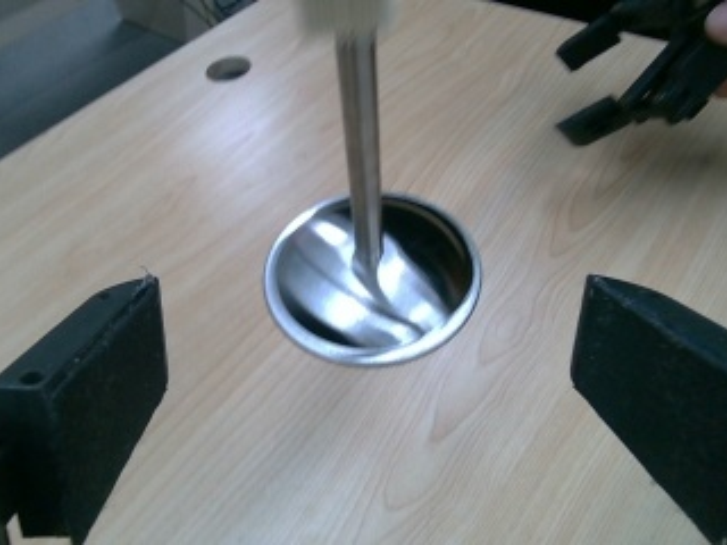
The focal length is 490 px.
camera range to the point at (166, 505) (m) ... 0.255
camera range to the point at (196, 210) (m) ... 0.387
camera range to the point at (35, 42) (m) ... 1.828
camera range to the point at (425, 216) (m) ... 0.366
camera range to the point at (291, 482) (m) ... 0.261
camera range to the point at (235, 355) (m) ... 0.307
